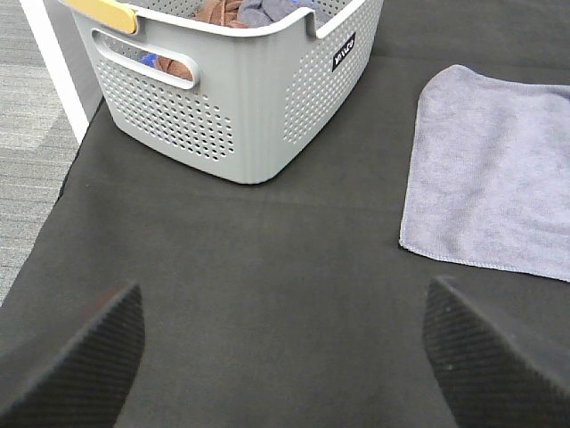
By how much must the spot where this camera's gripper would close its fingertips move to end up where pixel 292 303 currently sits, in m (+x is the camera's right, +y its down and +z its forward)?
(0.009, 0.068, 0.280)

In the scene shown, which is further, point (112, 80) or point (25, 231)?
point (25, 231)

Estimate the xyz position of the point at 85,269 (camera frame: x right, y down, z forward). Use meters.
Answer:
(-0.186, 0.071, 0.418)

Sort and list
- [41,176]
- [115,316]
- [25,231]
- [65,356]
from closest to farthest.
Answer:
[65,356] → [115,316] → [25,231] → [41,176]

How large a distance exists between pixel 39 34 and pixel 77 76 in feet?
0.209

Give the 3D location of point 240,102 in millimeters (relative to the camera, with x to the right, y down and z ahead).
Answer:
(-39, -82, 396)

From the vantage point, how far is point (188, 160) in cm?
49.5

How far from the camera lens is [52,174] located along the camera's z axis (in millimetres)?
1464

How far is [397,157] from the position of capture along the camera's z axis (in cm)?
53.6

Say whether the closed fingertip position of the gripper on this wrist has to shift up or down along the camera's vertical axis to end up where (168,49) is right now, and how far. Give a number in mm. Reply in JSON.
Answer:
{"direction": "up", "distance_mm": 156}

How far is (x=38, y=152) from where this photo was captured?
153.4cm

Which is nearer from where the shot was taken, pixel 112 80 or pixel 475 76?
pixel 112 80

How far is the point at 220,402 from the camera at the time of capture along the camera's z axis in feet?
1.126

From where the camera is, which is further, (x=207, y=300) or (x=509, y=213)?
(x=509, y=213)

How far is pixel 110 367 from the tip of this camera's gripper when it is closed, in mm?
45

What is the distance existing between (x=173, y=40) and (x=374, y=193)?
0.265m

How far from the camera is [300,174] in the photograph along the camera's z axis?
20.15 inches

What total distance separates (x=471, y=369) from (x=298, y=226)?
365 millimetres

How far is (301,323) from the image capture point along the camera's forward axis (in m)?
0.389

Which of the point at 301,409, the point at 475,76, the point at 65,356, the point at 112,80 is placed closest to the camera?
the point at 65,356

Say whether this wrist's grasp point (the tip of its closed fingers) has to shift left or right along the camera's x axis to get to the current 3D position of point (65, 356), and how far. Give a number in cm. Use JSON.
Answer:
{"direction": "left", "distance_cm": 3.9}

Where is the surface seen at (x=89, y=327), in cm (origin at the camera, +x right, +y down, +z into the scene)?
(-3.9, 2.7, 9.0)

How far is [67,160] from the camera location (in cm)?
150.5

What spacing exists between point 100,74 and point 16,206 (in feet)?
3.656

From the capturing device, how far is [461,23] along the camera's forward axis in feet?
2.527

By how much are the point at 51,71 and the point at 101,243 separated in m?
0.270

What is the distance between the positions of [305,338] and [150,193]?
0.232 metres
